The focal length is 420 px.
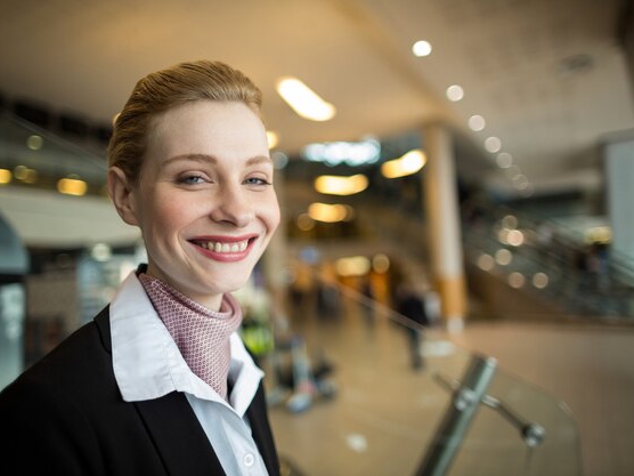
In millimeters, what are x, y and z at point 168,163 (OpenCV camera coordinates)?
(-311, -155, 880)

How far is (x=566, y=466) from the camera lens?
2165 millimetres

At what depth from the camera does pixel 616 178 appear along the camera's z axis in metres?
3.44

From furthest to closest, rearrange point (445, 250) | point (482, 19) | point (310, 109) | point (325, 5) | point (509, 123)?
1. point (445, 250)
2. point (509, 123)
3. point (482, 19)
4. point (325, 5)
5. point (310, 109)

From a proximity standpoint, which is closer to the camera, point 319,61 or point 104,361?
point 104,361

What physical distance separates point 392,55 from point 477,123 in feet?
15.0

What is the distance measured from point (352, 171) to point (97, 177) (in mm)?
5641

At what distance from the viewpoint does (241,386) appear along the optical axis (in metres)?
1.06

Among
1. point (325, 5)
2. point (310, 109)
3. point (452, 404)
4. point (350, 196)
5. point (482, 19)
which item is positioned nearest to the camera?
point (310, 109)

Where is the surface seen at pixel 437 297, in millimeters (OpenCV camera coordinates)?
(3264, 1612, 11588)

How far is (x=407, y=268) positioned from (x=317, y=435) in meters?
9.65

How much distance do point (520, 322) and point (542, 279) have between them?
0.74 metres

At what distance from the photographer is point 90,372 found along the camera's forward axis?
2.62ft

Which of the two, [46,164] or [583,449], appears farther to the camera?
[583,449]

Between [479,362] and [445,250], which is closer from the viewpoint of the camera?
[479,362]

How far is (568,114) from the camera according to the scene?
18.5 feet

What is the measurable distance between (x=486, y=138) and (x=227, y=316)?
9985 mm

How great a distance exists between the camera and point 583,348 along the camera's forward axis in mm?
4690

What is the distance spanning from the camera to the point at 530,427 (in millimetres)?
2172

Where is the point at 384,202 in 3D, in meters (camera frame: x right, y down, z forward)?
(2.71, -1.42, 17.04)

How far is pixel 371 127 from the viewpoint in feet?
12.3

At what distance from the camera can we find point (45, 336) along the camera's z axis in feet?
6.16

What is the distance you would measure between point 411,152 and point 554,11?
8130mm
